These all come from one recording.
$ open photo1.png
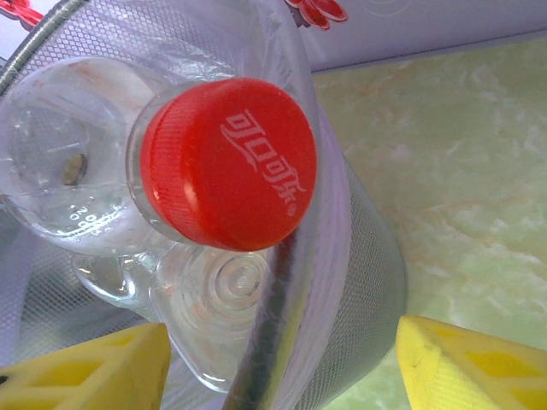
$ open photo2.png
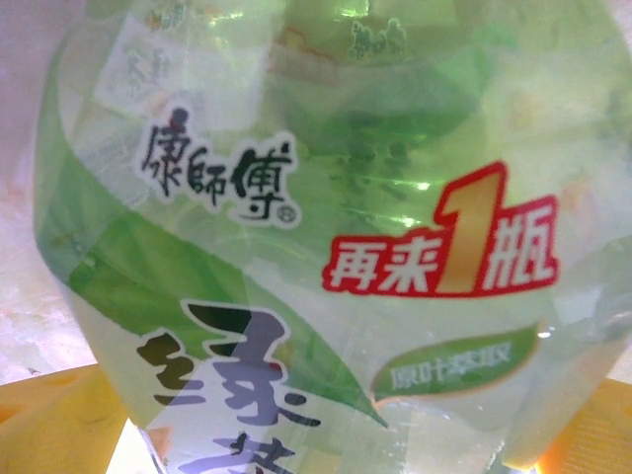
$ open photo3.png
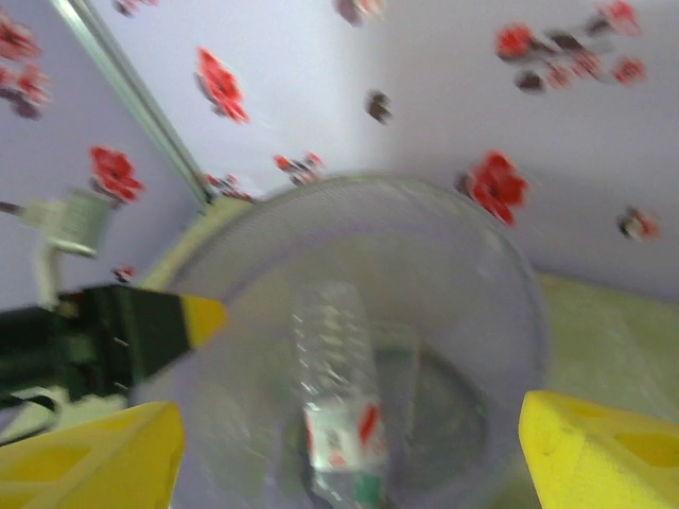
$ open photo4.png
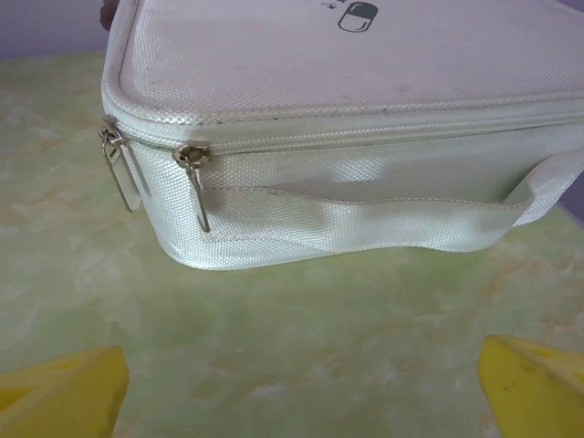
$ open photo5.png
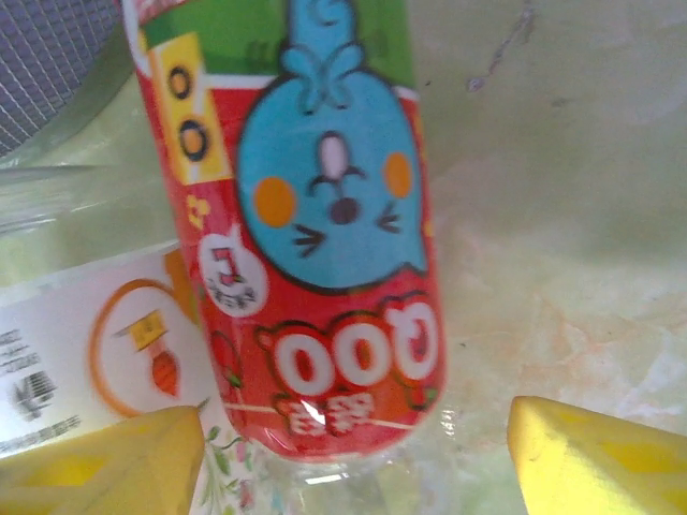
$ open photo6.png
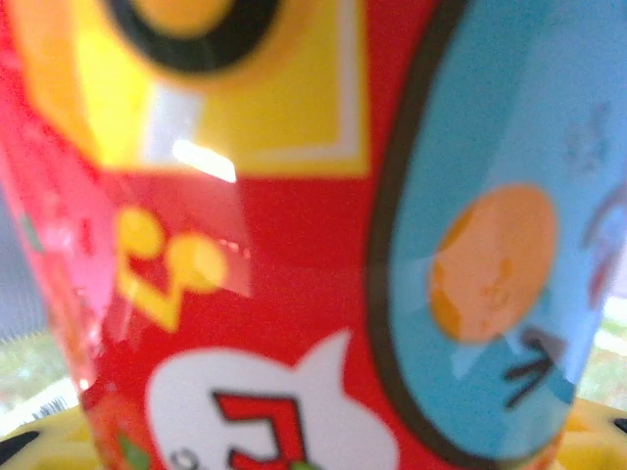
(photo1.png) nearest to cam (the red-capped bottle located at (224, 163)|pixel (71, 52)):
the red-capped bottle located at (224, 163)
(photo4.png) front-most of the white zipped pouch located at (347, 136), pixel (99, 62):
the white zipped pouch located at (347, 136)
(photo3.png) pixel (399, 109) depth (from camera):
486 mm
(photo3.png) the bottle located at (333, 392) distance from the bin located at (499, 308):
155 mm
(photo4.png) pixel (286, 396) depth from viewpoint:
148 mm
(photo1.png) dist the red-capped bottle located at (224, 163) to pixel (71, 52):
215 mm
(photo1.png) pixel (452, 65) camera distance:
354 mm
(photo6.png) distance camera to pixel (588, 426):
61 mm
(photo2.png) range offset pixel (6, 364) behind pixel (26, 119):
90 mm
